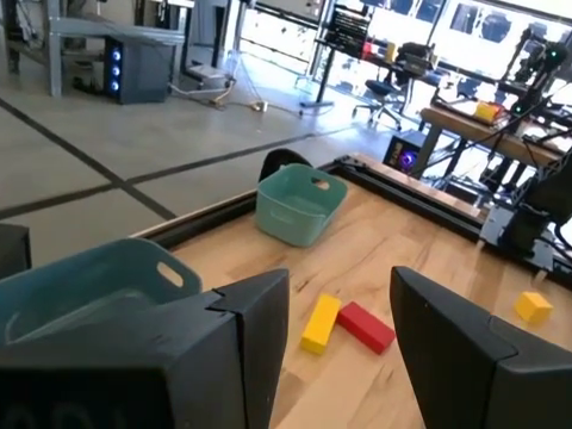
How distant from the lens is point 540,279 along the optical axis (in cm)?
61.6

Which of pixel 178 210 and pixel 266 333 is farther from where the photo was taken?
pixel 178 210

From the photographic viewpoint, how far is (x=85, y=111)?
294.0 cm

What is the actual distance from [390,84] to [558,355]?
4908 millimetres

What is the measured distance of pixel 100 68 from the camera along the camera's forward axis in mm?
3350

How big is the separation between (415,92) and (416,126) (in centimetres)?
40.3

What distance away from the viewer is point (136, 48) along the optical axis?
10.265 feet

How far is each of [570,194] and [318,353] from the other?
48.4cm

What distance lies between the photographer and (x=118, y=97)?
3.238m

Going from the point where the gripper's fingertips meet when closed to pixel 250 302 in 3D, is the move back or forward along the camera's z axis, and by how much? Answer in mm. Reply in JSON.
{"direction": "back", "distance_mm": 31}

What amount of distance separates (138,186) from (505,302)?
6.753 ft

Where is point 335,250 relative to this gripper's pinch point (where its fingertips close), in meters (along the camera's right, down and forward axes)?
(0.056, 0.032, 0.439)

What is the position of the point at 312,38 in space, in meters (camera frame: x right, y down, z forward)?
(0.336, -2.168, 4.759)

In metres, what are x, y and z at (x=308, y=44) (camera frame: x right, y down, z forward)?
(0.283, -2.130, 4.843)

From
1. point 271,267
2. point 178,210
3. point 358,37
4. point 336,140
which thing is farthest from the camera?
point 358,37

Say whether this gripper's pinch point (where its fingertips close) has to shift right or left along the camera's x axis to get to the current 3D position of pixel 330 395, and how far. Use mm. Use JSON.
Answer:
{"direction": "right", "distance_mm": 25}

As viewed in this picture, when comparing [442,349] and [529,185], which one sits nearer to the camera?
[442,349]

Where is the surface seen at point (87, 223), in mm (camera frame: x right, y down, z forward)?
(-917, 42, 1822)

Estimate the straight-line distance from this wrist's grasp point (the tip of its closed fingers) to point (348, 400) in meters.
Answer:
0.274

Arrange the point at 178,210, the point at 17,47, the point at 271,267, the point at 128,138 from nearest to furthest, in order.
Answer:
the point at 271,267 → the point at 178,210 → the point at 128,138 → the point at 17,47

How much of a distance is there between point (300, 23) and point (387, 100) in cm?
144.3

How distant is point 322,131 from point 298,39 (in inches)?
63.73

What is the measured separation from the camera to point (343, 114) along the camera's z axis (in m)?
4.818

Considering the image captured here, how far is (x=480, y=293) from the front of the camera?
0.543m

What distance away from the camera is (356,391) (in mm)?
348

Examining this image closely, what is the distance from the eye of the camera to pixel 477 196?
2.761m

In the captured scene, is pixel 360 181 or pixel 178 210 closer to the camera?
pixel 360 181
